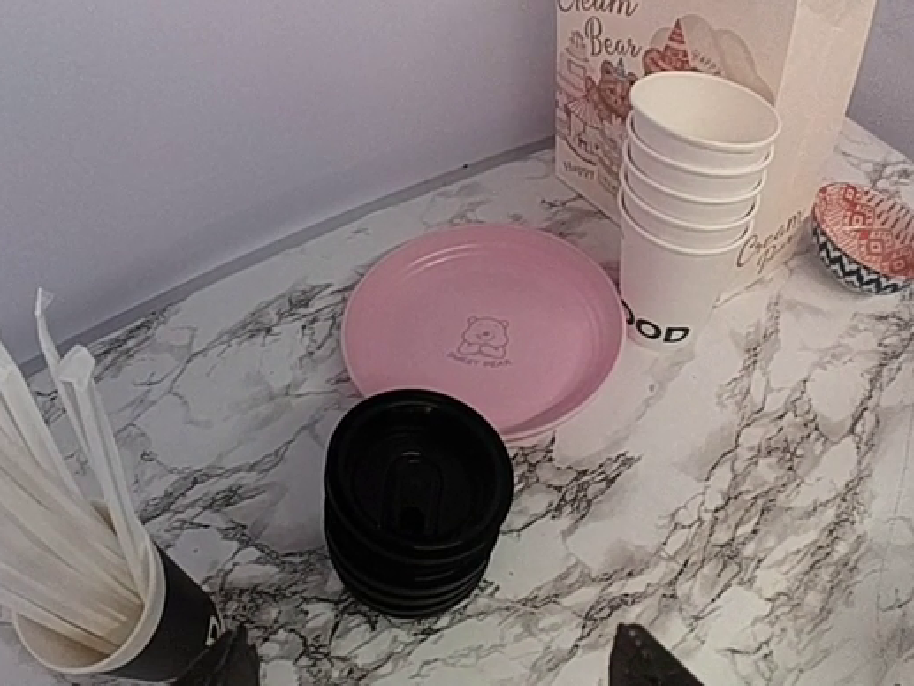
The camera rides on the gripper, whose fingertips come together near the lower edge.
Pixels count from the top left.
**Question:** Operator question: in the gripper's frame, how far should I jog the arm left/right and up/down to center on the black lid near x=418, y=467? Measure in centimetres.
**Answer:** Move 0.6 cm left and 8.8 cm down.

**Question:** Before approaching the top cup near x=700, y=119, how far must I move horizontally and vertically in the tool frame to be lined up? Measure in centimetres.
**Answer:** Go 16.5 cm right and 8.3 cm up.

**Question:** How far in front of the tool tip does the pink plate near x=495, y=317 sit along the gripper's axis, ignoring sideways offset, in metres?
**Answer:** About 0.348 m.

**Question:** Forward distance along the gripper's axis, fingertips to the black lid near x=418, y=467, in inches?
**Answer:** About 7.1 in, forward only.

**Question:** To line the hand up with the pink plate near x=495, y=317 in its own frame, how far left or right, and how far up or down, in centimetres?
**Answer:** You'd move 4.9 cm right and 7.3 cm down.

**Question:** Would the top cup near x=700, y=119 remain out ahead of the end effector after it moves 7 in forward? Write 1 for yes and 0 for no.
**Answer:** 1

